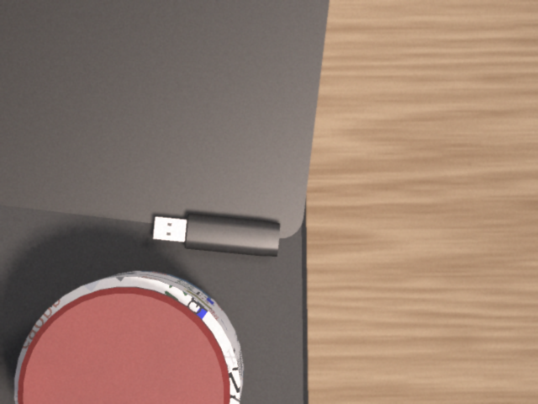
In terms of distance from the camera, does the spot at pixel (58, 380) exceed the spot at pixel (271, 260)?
no
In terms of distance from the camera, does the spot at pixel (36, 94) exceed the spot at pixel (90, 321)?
yes
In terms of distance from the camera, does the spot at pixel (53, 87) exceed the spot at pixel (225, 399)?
yes
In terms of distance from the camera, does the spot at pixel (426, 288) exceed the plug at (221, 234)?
yes
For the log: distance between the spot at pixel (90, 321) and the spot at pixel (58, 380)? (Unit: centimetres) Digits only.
2.2
